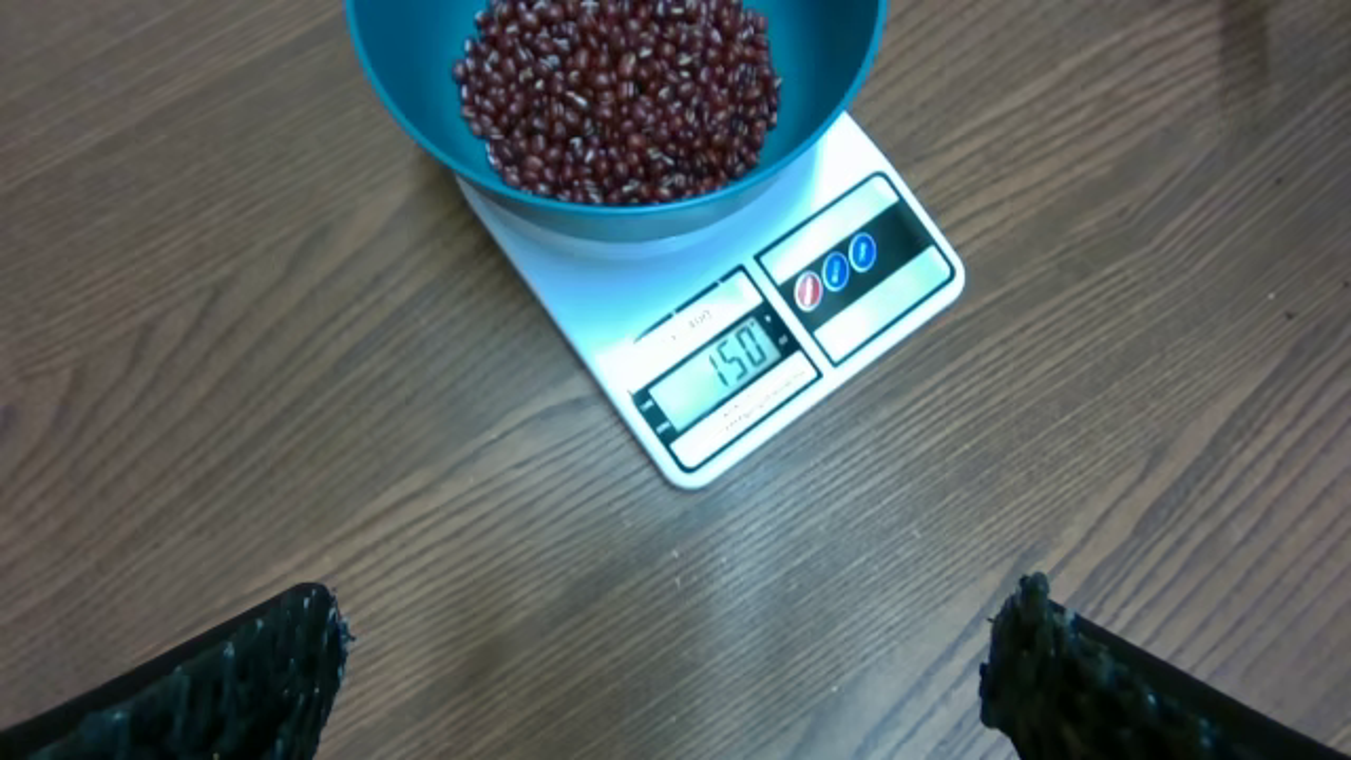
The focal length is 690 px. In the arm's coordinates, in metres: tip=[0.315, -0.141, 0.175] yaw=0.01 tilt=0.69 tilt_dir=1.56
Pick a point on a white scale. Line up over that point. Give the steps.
White scale: at (725, 319)
Where the gripper would land: (668, 573)
Error right in the image ≈ 0.021 m
Error up in the image ≈ 0.099 m
Image right, in the arm's axes = (cos(yaw), sin(yaw)) = (cos(0.01), sin(0.01)) = (1.000, 0.010)
Image up, in the arm's axes = (-sin(yaw), cos(yaw)) = (-0.010, 1.000)
Move = error right * image right + error up * image up = 0.021 * (1.000, 0.010) + 0.099 * (-0.010, 1.000) = (0.020, 0.099) m
New position = tip + move = (0.315, -0.141) + (0.020, 0.099) = (0.335, -0.042) m
Length of the move = sqrt(0.020^2 + 0.099^2) = 0.101 m
Lined up to begin with (within 0.02 m)? 0.101 >= 0.02, so no
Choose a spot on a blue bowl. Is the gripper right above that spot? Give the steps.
Blue bowl: at (410, 32)
Where the gripper would land: (668, 573)
Error right in the image ≈ -0.091 m
Error up in the image ≈ 0.182 m
Image right, in the arm's axes = (cos(yaw), sin(yaw)) = (cos(0.01), sin(0.01)) = (1.000, 0.010)
Image up, in the arm's axes = (-sin(yaw), cos(yaw)) = (-0.010, 1.000)
Move = error right * image right + error up * image up = -0.091 * (1.000, 0.010) + 0.182 * (-0.010, 1.000) = (-0.093, 0.181) m
New position = tip + move = (0.315, -0.141) + (-0.093, 0.181) = (0.222, 0.040) m
Length of the move = sqrt((-0.093)^2 + 0.181^2) = 0.203 m
Lined up (within 0.02 m)? 0.203 >= 0.02, so no
